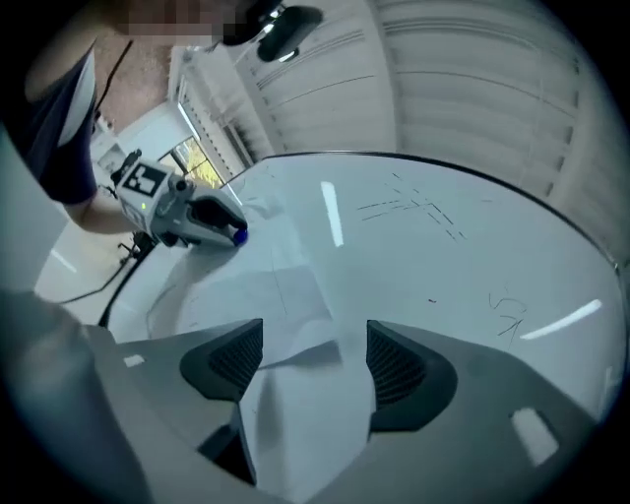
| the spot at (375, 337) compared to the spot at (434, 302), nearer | the spot at (375, 337) |
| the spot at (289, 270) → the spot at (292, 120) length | 204.9 centimeters |
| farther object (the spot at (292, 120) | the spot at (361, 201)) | the spot at (292, 120) |
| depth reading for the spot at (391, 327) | 6.7 centimeters |
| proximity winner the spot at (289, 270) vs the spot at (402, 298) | the spot at (402, 298) |
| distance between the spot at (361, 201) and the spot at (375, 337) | 13.8 centimeters |
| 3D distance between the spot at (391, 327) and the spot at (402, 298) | 6.0 centimeters |
